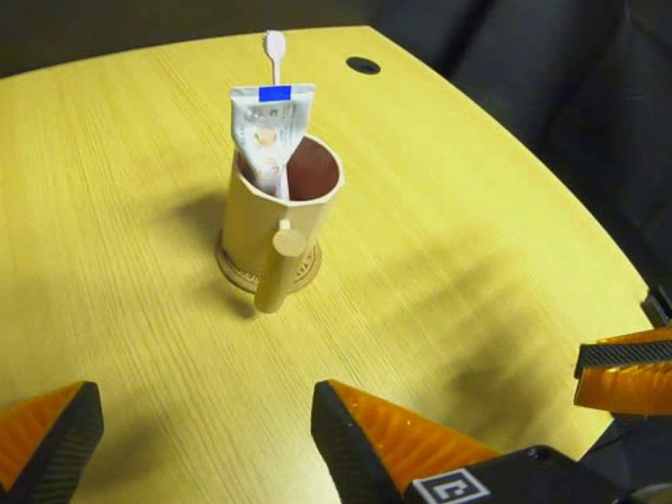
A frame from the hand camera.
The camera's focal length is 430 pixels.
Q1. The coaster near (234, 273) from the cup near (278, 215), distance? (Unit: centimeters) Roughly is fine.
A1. approximately 9 centimeters

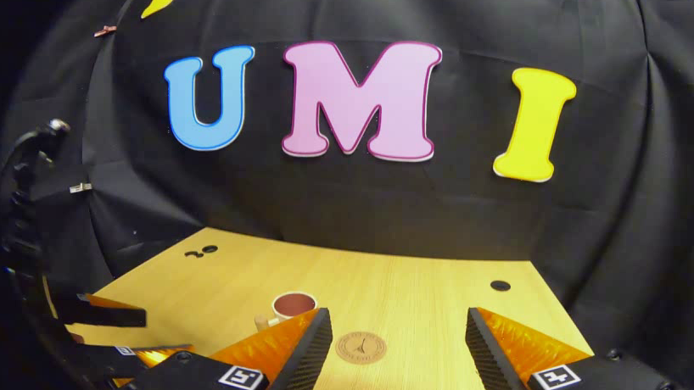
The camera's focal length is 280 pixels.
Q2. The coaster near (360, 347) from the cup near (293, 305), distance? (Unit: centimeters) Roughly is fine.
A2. approximately 14 centimeters

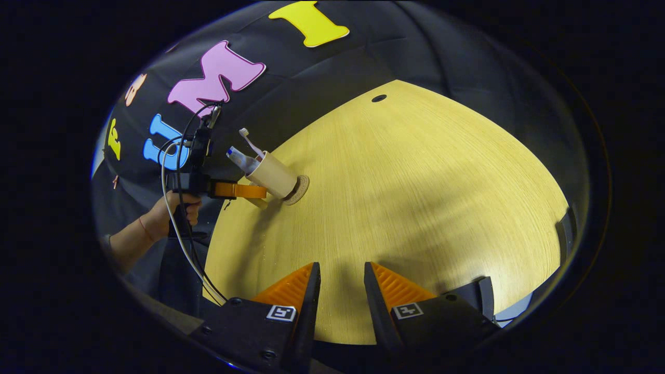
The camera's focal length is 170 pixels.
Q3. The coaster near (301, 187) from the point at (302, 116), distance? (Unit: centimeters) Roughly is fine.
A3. approximately 37 centimeters

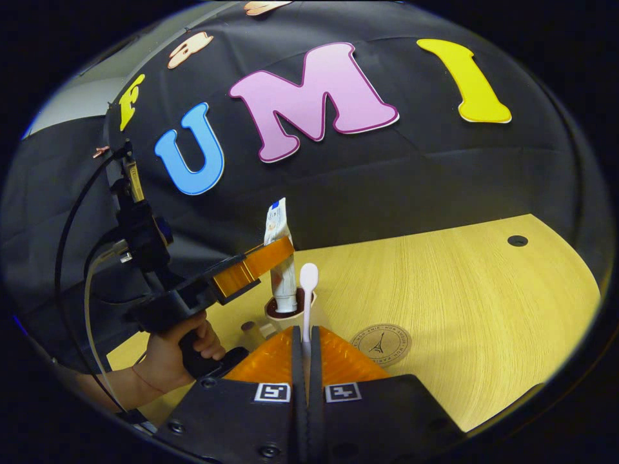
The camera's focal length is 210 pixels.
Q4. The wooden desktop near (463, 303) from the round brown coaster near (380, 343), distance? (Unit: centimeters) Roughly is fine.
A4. approximately 14 centimeters

